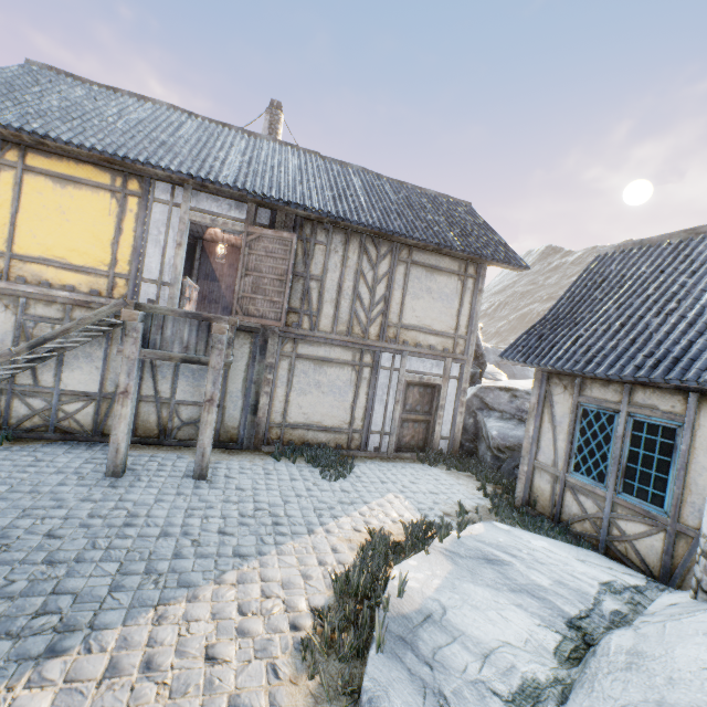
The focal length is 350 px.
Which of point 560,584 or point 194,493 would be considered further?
point 194,493

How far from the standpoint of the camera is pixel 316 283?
8883 millimetres

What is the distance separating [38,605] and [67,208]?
286 inches

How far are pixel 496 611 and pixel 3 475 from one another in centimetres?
731

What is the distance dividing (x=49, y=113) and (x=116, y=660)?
978cm

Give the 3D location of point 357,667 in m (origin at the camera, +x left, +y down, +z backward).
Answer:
(-0.03, 2.81, -3.16)

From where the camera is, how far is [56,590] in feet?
11.5

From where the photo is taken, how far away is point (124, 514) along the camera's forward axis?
503 cm

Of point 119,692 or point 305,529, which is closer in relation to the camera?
point 119,692

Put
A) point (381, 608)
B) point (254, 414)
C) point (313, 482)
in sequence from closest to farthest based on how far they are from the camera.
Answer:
point (381, 608), point (313, 482), point (254, 414)

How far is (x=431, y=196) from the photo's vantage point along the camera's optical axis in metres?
12.6

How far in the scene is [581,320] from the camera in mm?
7059

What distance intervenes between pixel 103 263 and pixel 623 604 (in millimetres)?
10253

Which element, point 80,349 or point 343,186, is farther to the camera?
point 343,186

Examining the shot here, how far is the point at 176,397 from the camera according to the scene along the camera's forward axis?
803cm

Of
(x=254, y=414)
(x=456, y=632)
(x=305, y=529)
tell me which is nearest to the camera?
(x=456, y=632)

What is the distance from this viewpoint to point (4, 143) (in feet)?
22.6

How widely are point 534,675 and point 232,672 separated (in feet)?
7.89

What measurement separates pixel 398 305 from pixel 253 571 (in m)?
7.06

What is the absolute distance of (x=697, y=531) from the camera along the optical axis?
4582 millimetres

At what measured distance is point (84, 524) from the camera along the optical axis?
466 centimetres

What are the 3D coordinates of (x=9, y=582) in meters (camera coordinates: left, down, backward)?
(3.42, 2.28, -3.52)

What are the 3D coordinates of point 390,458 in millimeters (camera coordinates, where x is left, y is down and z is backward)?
(-1008, 2872, -9625)
